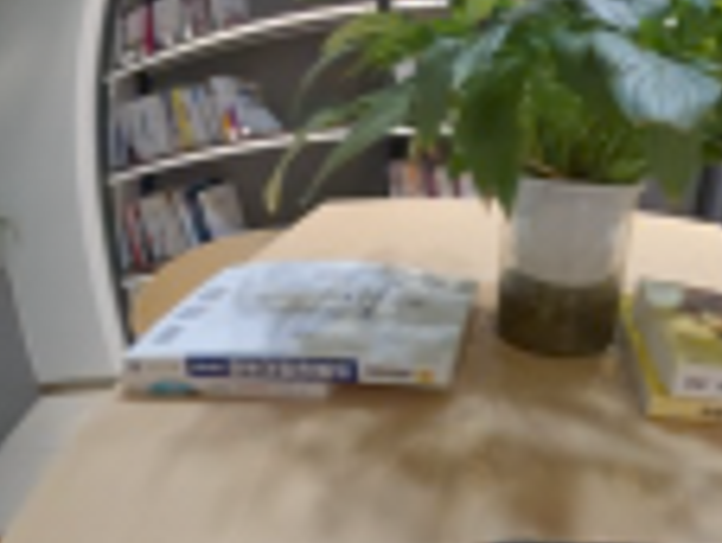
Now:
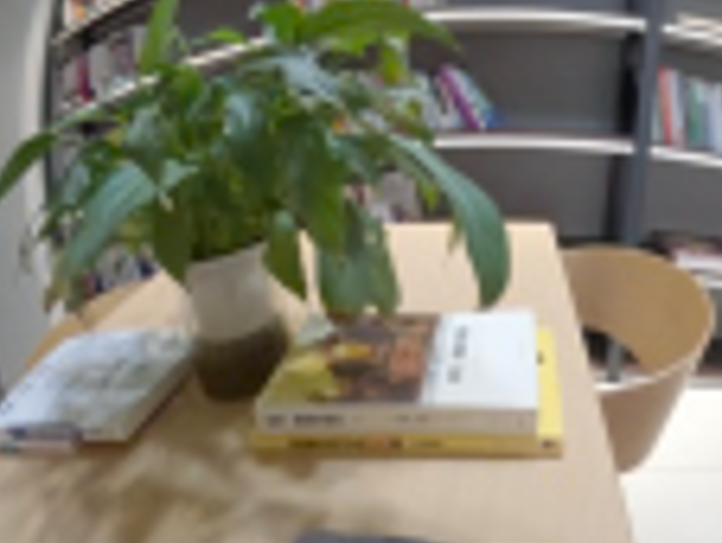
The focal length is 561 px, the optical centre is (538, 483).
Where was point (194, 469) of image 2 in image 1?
[578, 431]
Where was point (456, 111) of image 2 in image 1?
hidden
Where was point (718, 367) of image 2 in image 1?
out of view
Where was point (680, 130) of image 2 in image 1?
out of view
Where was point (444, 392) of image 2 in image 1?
out of view
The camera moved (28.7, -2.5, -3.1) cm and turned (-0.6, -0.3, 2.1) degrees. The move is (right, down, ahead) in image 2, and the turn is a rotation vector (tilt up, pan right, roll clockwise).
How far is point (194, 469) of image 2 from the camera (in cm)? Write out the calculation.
In image 1: (578, 431)
Lens distortion: too large to triangulate
Estimated depth ≈ 36.7 cm
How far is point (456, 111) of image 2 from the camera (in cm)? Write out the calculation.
In image 1: hidden, so can't triangulate
Estimated depth ≈ 140.8 cm
